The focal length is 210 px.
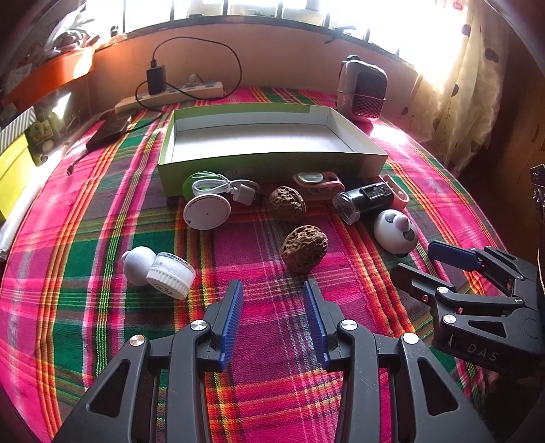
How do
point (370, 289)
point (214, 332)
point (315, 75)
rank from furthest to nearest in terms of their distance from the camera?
point (315, 75)
point (370, 289)
point (214, 332)

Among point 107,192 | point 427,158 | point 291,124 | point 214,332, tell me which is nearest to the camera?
point 214,332

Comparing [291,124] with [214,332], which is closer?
[214,332]

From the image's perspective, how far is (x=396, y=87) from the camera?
0.515 m

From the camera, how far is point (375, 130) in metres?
0.364

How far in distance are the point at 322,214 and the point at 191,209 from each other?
0.109 m

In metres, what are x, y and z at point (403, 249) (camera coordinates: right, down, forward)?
(0.111, 0.016, 0.154)

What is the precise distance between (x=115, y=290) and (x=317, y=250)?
142 mm

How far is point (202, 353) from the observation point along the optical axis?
2.57 inches

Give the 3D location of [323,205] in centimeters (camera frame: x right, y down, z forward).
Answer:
(4.6, -2.4, 18.7)

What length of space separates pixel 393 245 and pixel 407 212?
0.248 ft

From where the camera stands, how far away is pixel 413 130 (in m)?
0.603

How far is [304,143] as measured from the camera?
260mm

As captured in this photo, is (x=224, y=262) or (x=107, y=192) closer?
(x=224, y=262)

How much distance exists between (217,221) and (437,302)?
0.159m

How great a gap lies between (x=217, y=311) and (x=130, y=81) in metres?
0.626

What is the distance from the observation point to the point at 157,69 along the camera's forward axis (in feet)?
0.982

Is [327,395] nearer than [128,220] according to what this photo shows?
Yes

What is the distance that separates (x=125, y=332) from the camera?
9.8 cm

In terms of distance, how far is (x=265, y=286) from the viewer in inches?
5.24

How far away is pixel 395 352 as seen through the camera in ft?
0.201

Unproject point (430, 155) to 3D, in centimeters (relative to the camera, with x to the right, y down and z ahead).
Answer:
(35.0, -16.8, 34.8)

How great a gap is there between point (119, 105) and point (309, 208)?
1.546ft
